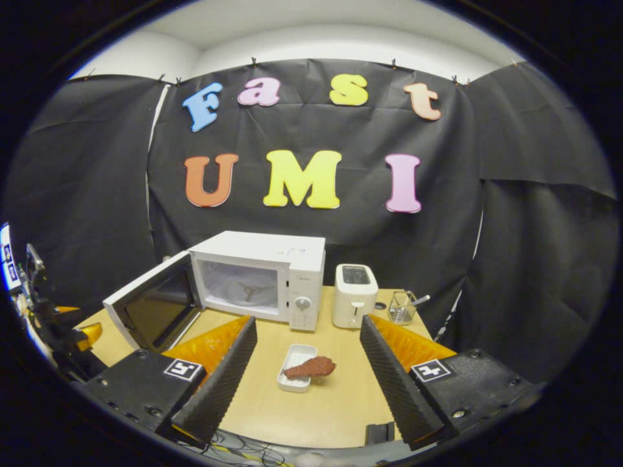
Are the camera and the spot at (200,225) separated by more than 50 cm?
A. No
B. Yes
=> B. Yes
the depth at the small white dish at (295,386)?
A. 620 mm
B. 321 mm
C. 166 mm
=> B. 321 mm
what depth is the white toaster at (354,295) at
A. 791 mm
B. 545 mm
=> B. 545 mm
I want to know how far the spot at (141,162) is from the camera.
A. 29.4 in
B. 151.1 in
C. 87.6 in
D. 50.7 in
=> A. 29.4 in
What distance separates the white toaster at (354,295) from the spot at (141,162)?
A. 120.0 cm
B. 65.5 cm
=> A. 120.0 cm
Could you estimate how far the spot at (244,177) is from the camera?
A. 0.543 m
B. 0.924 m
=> B. 0.924 m
